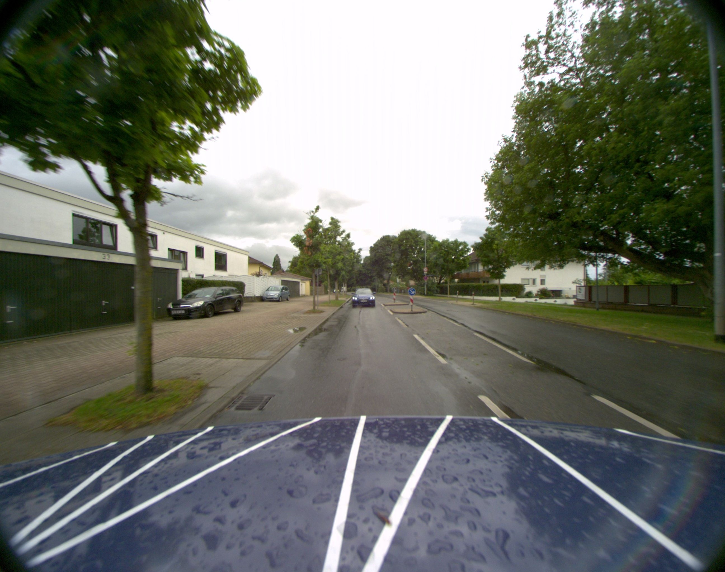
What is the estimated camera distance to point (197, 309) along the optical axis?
11.3m

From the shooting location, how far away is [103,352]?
612 cm

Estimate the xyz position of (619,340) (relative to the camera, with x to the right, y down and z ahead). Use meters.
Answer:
(6.92, 1.40, 6.89)

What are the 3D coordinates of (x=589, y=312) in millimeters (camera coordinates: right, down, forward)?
(14437, 1540, 16300)

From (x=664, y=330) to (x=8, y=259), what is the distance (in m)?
19.7

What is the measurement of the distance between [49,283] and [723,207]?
19.5 meters

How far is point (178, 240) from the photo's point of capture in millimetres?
21783

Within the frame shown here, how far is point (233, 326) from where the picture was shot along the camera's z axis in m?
10.1

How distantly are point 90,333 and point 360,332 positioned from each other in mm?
9625

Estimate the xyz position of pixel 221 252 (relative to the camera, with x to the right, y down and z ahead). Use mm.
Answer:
(-15920, -4049, 28418)

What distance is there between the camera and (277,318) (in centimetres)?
1287

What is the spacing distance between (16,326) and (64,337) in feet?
4.16

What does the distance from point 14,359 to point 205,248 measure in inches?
886

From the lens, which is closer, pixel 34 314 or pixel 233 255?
pixel 34 314

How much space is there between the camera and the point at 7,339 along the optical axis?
6992 mm

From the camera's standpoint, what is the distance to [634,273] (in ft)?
46.7

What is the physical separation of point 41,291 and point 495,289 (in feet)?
121

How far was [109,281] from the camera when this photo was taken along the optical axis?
32.4 ft

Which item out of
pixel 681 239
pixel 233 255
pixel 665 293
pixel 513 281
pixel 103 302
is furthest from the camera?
pixel 513 281

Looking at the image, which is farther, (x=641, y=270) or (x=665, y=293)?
(x=665, y=293)

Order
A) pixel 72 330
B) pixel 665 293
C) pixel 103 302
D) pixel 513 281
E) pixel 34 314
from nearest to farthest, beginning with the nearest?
1. pixel 34 314
2. pixel 72 330
3. pixel 103 302
4. pixel 665 293
5. pixel 513 281

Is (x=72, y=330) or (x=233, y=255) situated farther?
(x=233, y=255)

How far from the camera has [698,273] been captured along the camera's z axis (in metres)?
11.2
